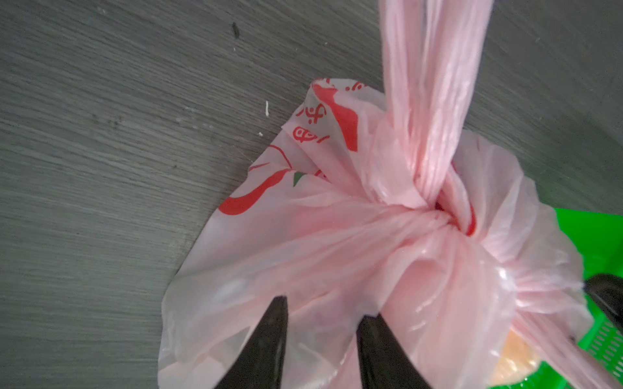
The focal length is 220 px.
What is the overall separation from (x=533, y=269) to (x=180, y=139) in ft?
0.657

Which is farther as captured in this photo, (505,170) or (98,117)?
(98,117)

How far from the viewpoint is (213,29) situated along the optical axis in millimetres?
138

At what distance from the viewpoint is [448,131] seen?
2.76 inches

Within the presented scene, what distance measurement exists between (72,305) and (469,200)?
253mm

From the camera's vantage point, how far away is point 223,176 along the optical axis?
0.527 feet

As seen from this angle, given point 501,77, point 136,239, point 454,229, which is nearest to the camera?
point 454,229

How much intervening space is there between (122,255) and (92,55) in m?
0.121

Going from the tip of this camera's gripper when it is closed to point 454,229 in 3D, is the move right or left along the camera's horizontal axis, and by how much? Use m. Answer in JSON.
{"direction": "right", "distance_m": 0.053}

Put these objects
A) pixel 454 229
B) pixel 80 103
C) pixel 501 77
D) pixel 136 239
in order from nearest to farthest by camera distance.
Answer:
pixel 454 229 → pixel 80 103 → pixel 136 239 → pixel 501 77

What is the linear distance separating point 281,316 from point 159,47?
159 millimetres

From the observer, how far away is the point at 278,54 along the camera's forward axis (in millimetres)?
151

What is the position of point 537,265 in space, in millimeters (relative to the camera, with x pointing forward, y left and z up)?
(89, -91, -30)

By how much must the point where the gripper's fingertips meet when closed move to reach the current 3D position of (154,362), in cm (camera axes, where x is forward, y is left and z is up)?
(8.5, 13.5, -8.5)

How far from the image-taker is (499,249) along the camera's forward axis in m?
0.087

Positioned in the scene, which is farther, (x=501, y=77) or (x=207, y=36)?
(x=501, y=77)

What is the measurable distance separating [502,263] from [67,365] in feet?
0.945

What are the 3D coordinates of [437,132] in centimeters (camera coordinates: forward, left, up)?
(7.1, -3.9, 1.7)

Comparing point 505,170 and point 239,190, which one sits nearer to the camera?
point 505,170

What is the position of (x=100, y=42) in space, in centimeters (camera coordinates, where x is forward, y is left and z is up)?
(12.5, 12.5, 7.8)

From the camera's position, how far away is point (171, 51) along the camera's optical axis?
135mm

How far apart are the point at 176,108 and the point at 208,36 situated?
48 millimetres

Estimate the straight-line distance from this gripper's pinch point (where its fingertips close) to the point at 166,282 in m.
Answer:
0.138

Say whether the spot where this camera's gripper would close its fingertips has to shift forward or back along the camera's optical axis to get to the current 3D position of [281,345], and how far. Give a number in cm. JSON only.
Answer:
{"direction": "back", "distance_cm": 2.4}

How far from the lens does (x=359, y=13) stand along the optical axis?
6.28 inches

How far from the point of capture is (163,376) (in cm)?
17.4

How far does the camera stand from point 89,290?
15.4cm
